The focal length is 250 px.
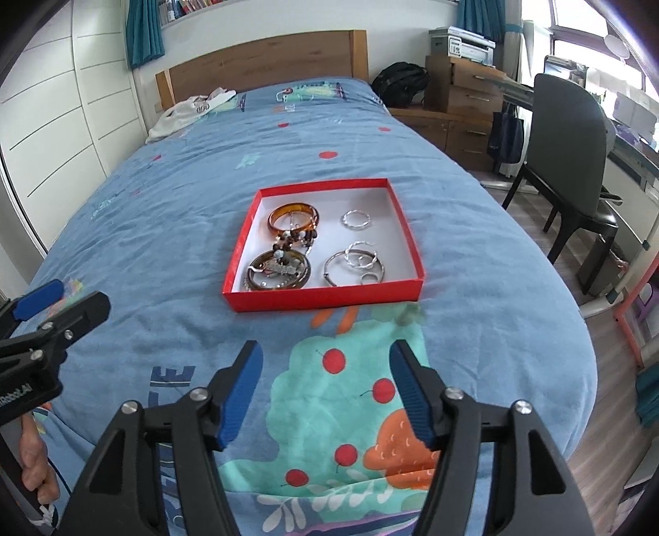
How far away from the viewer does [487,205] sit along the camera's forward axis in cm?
37.8

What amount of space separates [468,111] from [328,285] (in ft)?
5.750

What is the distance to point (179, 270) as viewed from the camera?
12.48 inches

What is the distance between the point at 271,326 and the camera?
0.250m

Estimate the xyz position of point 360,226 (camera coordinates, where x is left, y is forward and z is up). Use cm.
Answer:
(-4.7, 34.5, 7.0)

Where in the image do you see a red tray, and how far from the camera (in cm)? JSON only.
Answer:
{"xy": [325, 300], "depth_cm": 25.0}

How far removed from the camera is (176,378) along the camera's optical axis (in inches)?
8.53

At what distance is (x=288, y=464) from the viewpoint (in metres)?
0.167

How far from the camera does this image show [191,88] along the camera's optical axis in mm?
1280

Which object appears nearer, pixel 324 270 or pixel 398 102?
pixel 324 270

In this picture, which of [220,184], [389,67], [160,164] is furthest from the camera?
[389,67]

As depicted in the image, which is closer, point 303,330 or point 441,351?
point 441,351

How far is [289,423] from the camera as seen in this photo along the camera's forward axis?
18.8 centimetres

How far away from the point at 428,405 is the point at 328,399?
0.489 ft

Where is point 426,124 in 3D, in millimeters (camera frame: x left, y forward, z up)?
(-658, 1342, 1001)

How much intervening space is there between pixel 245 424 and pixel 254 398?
27 millimetres

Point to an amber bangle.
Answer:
[293, 217]

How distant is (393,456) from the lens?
0.164 meters

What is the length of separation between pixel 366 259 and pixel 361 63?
1763 millimetres
